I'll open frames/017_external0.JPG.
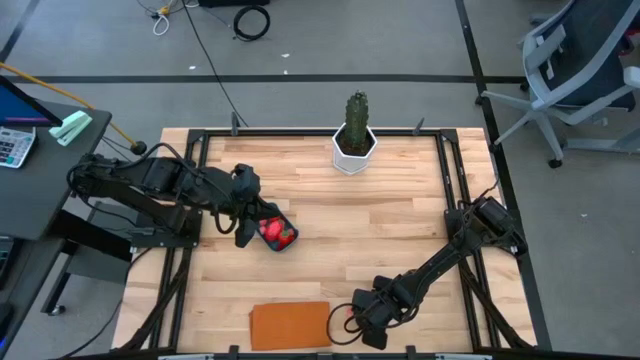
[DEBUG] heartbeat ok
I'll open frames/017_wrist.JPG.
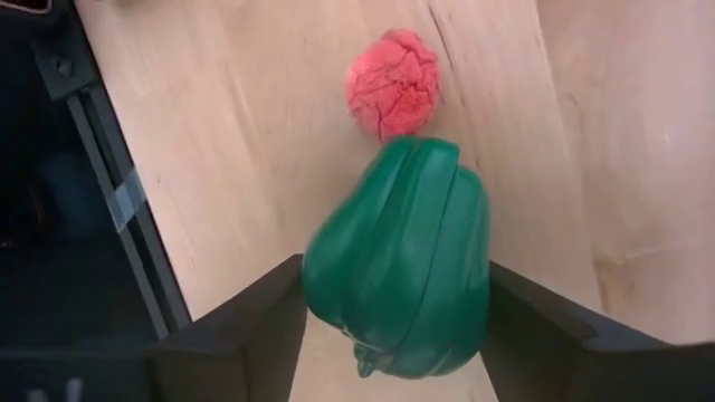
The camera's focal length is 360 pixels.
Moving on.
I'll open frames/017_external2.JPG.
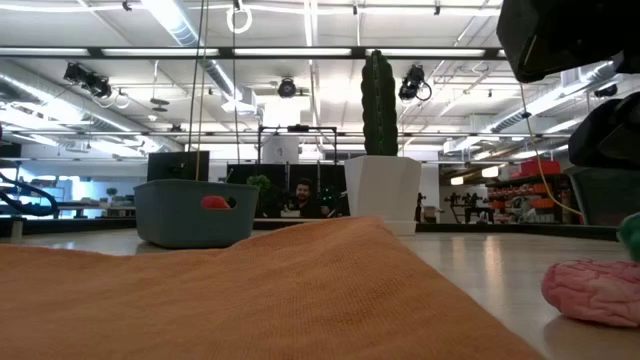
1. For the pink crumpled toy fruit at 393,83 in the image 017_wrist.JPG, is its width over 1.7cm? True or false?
True.
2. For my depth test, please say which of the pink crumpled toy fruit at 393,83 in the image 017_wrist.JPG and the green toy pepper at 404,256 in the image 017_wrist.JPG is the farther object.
the pink crumpled toy fruit
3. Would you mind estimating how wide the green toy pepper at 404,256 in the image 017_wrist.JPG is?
I'd estimate 4.2cm.
